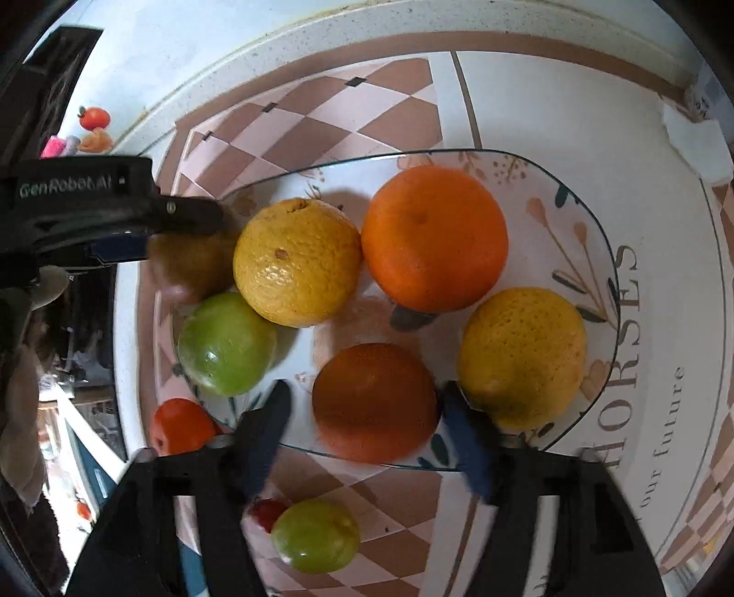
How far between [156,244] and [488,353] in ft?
0.55

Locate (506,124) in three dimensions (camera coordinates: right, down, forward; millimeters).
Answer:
(93, -123, 138)

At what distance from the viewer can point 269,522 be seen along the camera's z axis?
151 mm

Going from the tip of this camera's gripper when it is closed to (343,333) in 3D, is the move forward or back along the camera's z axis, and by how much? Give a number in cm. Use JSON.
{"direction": "forward", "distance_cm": 2.8}

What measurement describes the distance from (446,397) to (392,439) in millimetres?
25

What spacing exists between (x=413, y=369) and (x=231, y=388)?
9.7cm

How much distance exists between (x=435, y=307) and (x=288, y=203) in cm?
7.5

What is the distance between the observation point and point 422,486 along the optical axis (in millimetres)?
146

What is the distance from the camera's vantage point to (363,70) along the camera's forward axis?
171 millimetres

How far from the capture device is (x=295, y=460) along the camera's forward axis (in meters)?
0.17

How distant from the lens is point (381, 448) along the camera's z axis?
0.290 ft

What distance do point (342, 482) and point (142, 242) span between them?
0.20m

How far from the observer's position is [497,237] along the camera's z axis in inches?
3.76

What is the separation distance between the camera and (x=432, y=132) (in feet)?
0.50

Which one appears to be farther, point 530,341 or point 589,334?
point 589,334

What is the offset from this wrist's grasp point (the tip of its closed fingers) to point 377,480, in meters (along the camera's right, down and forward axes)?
(0.007, 0.068, 0.025)

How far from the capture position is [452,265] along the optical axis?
9.7 centimetres

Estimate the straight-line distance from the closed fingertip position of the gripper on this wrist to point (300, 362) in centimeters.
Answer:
5.3

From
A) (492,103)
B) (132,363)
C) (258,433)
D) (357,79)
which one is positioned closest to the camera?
(258,433)

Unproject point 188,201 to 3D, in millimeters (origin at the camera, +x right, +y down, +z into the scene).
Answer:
(-84, -53, 109)

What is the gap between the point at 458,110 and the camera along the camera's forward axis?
14.8 cm

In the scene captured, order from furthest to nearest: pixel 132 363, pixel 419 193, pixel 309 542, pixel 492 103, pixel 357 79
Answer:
pixel 132 363 → pixel 357 79 → pixel 492 103 → pixel 309 542 → pixel 419 193

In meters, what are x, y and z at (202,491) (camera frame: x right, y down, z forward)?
(-0.039, 0.043, 0.050)

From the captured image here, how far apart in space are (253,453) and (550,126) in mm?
235

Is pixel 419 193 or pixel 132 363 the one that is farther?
pixel 132 363

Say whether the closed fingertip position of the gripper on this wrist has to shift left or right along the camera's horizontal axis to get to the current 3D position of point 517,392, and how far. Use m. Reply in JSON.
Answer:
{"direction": "right", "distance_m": 0.052}

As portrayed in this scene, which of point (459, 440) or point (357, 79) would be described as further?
point (357, 79)
